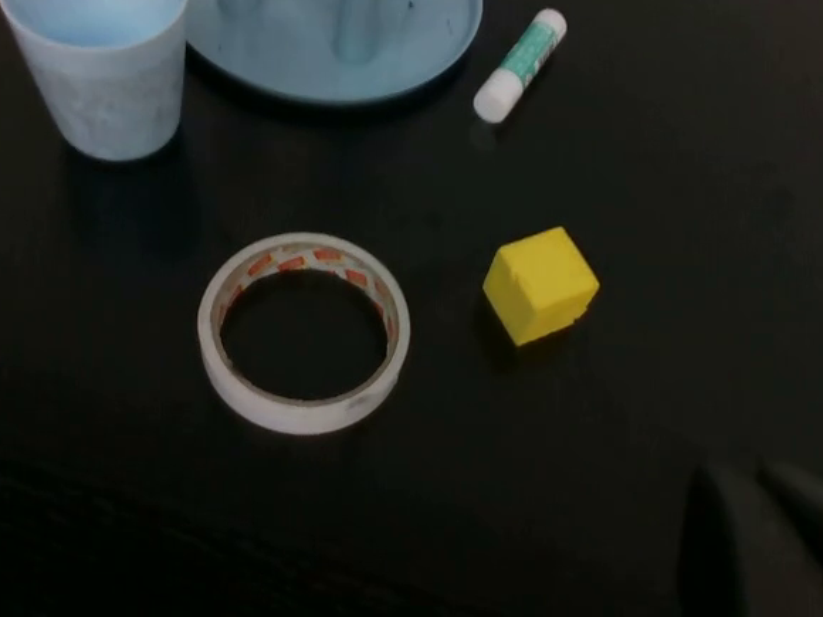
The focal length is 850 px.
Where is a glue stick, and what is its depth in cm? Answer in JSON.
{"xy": [497, 98], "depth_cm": 52.1}
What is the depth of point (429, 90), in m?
0.533
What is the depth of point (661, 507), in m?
0.414
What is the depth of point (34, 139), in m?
0.460
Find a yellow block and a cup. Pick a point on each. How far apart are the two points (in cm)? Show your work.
Yellow block: pixel (541, 284), depth: about 41.9 cm
Cup: pixel (92, 6), depth: about 43.8 cm
Difference across the image: about 26.5 cm
Depth difference = 43.8 - 41.9 = 1.9 cm
Distance = sqrt(difference across the image^2 + depth difference^2) = sqrt(26.5^2 + 1.9^2) = 26.6 cm
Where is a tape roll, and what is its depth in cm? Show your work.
Position in the image: (288, 251)
Opposite edges: (199, 334), (409, 334)
Span in pixels = 409 - 199 = 210 px
Actual span: about 9.8 cm
Distance from the camera = focal length * actual span / span in pixels = 850 * 9.8 / 210 = 39.7 cm
